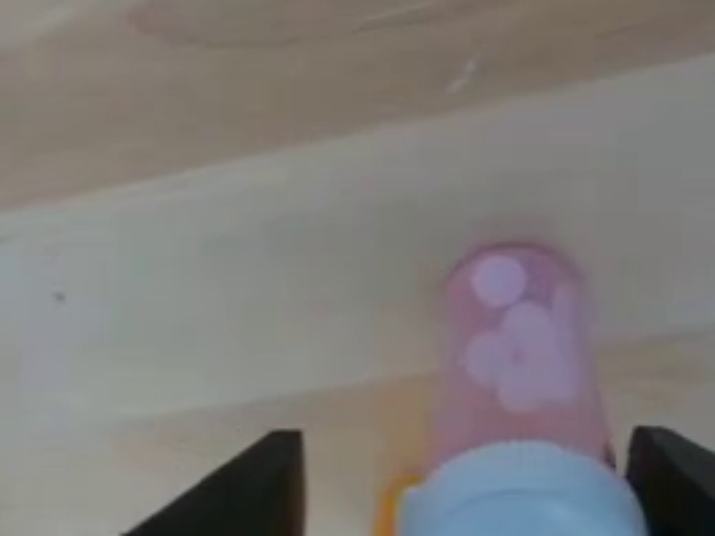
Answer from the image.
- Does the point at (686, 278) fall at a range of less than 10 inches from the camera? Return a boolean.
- True
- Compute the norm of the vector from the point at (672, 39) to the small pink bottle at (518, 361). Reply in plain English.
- They're about 1.9 inches apart.
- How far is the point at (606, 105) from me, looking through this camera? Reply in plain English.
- It's about 5.0 inches away.
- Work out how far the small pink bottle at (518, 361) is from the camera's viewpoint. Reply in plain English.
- It's about 4.5 inches away.
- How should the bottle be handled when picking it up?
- Grip it gently but firmly by its sides so it isn't crushed or dropped.
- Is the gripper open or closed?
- The gripper is open, with its two dark fingers apart.
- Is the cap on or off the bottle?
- The cap is on the bottle.
